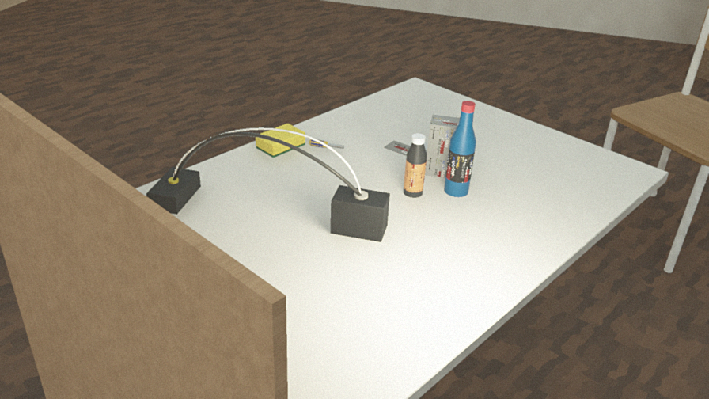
| less depth (the card near 397,147 vs the spot at pixel 415,258) | the spot at pixel 415,258 |
| the spot at pixel 354,108 or the bottle near 461,153 nearer camera | the bottle near 461,153 |
| the spot at pixel 705,336 camera depth | 2.13 m |
| distance the bottle near 461,153 to the spot at pixel 278,154 | 0.48 m |
| the sponge near 277,148 depth (from camera) | 1.74 m |
| the spot at pixel 160,259 vs the spot at pixel 370,286 farther | the spot at pixel 370,286 |
| Euclidean distance the sponge near 277,148 to the card near 397,147 | 0.32 m |
